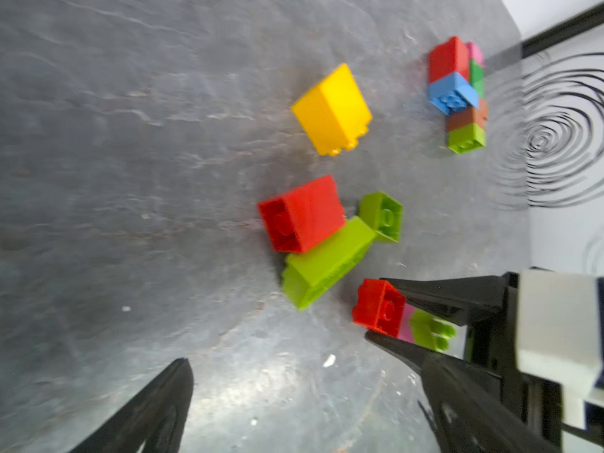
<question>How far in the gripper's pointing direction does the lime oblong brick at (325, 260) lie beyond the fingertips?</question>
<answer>About 0.063 m, forward only.</answer>
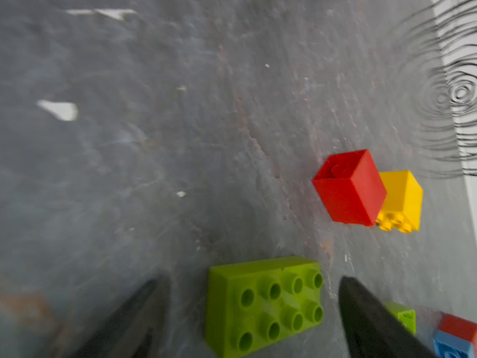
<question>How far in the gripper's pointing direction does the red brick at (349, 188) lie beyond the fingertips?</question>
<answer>About 0.061 m, forward only.</answer>
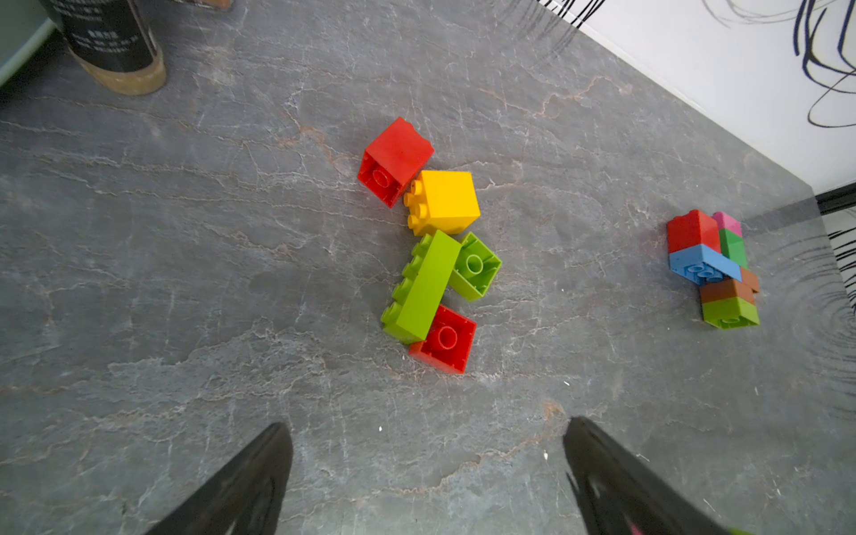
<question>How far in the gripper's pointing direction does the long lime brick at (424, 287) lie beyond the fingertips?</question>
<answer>About 0.092 m, forward only.</answer>
